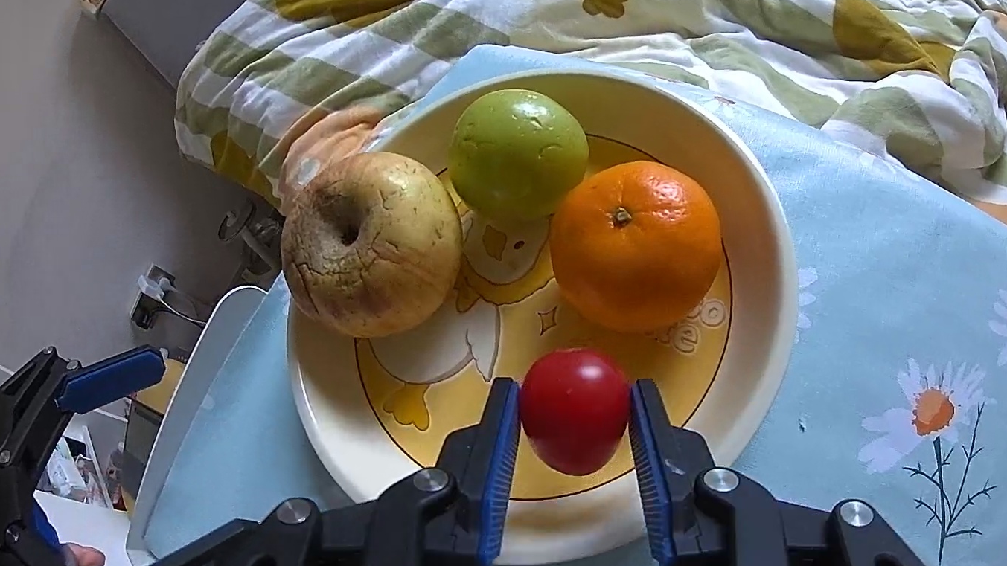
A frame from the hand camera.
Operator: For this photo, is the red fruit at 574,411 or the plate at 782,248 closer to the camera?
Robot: red fruit
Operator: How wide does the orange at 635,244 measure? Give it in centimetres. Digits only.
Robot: 5.8
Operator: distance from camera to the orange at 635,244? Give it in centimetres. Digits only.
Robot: 13.4
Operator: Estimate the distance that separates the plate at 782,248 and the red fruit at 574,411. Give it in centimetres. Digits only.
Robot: 8.7
